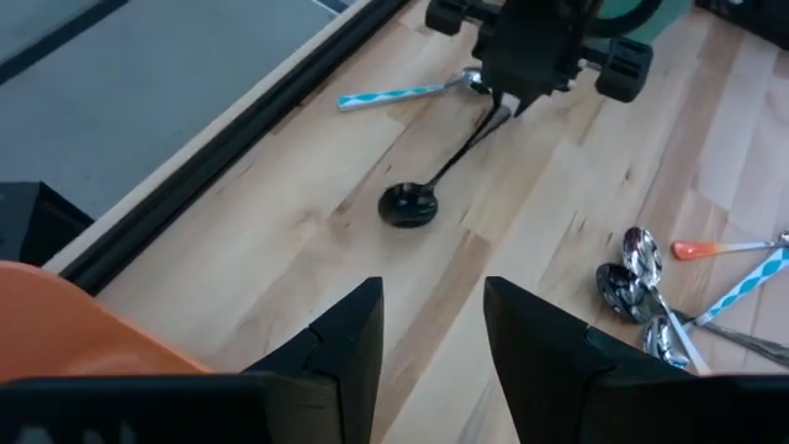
Does the light-blue handle at (371, 99) need to move down or up in the image so that it reaches the shiny spoon at (688, 250)?
Options: down | up
down

Should a helper move the light-blue handle at (371, 99) left or right, as seen here, to put it in line with the gripper?
Options: left | right
right

Horizontally, does moving the gripper right lead away from the shiny spoon at (688, 250)?
Options: No | Yes
No

